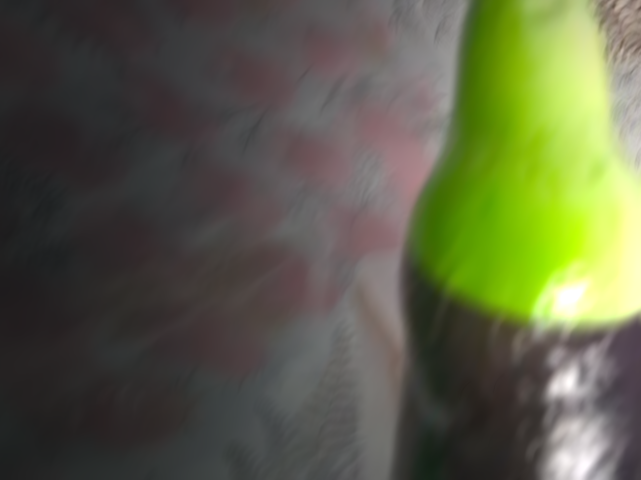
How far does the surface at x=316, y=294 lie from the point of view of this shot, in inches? around 11 inches
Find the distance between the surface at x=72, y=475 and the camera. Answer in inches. around 9 inches
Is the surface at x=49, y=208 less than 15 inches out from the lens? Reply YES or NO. YES
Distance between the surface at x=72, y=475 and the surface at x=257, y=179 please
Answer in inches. around 5 inches
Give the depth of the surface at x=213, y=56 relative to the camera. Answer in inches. around 12 inches
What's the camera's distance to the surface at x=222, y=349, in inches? around 10 inches
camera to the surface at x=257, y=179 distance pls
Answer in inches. around 12 inches
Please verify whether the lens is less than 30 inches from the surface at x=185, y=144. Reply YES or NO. YES
